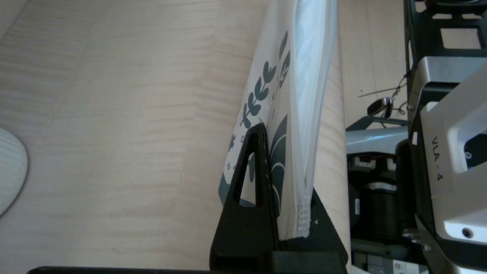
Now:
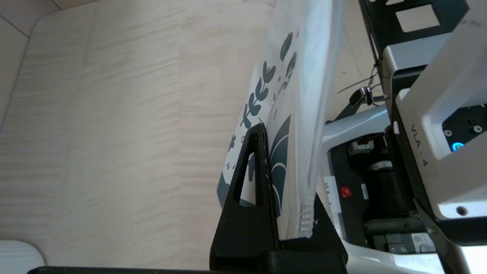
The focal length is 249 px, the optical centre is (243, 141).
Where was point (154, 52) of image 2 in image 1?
out of view
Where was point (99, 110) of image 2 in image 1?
[124, 27]
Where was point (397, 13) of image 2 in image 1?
[442, 29]
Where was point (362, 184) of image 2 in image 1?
[356, 199]
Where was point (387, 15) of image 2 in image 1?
[431, 28]
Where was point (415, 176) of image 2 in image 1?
[423, 191]
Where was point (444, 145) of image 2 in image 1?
[464, 164]
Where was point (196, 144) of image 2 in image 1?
[221, 81]
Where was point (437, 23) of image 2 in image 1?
[479, 47]
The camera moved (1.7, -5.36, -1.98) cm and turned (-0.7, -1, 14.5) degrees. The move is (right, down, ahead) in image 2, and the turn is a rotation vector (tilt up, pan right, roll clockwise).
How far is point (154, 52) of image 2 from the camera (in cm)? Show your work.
In image 1: out of view, so can't triangulate
Estimated depth ≈ 30.1 cm
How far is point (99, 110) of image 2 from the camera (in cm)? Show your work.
In image 1: (124, 27)
Lens distortion: small
Corrected for the turn = (124, 27) rotated by (0.7, 1, -14.5) degrees = (104, 57)
Parallax in y = 57 - 110 = -53 px
Pixels from centre = 57 - 141 = -84 px
Depth = (focal length · move down - pixels from centre · move ahead) / parallax = (249 · (-5.36) - (-84) · (-1.98)) / (-53) = (-1334.64 - 166.32) / (-53) = -1500.96 / (-53) = 28.3 cm
